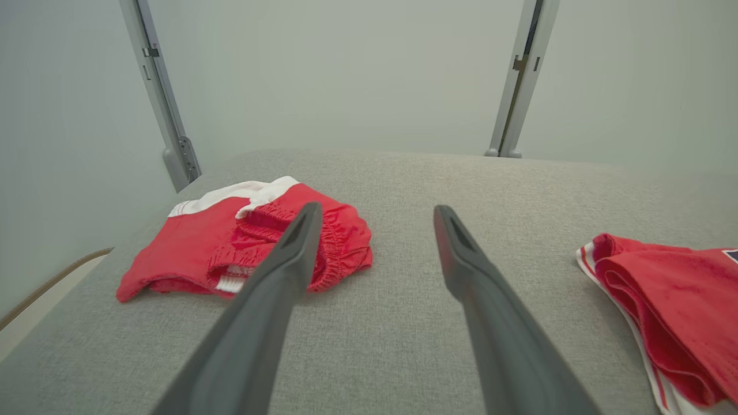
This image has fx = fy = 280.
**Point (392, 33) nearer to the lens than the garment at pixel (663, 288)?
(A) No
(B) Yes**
A

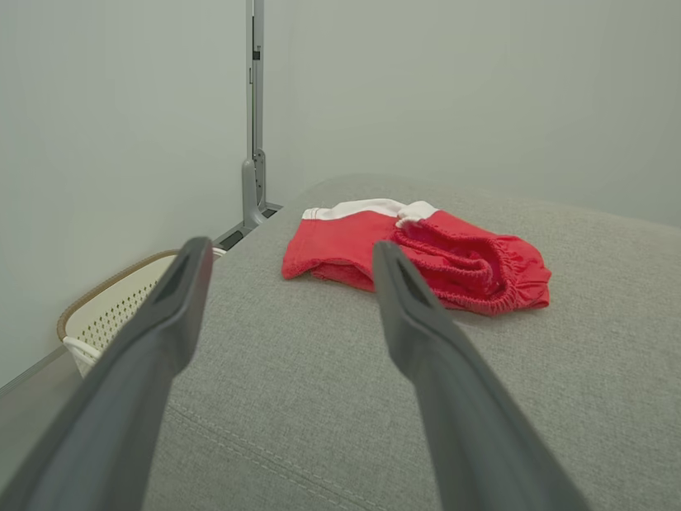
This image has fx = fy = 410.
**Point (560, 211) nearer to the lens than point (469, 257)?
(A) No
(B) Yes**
A

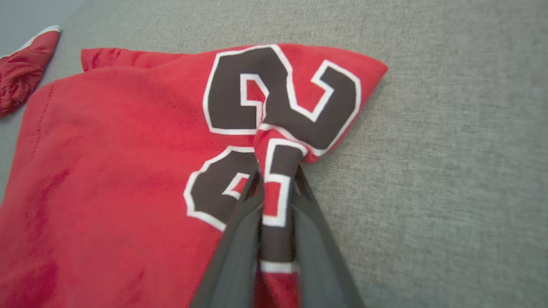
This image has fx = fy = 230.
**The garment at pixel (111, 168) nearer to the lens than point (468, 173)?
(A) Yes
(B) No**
B

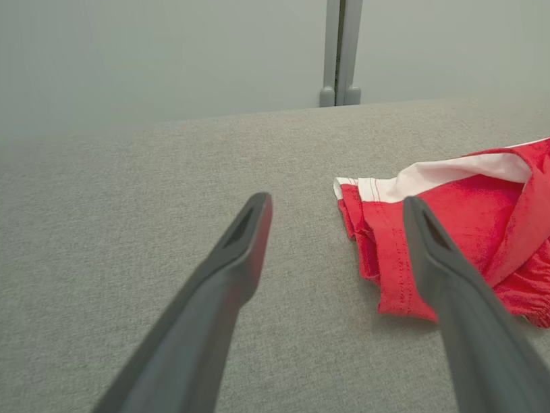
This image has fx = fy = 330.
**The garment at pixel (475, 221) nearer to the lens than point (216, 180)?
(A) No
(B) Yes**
B

